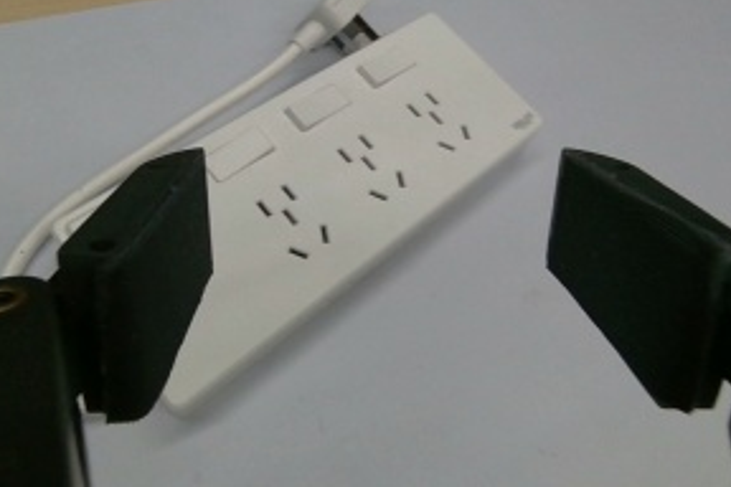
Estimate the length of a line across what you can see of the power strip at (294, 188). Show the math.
Real span ≈ 8.4 cm
Edge pixels: (239, 119), (362, 272)
Span in the image = sqrt((362 - 239)^2 + (272 - 119)^2) = 196 px
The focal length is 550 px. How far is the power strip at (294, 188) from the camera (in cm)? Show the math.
Distance from the camera = focal length * real span / span in the image = 550 * 8.4 / 196 = 23.6 cm
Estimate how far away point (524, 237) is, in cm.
26.5
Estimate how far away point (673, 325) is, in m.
0.077
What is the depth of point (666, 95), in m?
0.332
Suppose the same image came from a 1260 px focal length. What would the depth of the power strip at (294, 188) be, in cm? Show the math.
Distance from the camera = focal length * real span / span in the image = 1260 * 8.4 / 196 = 54.0 cm
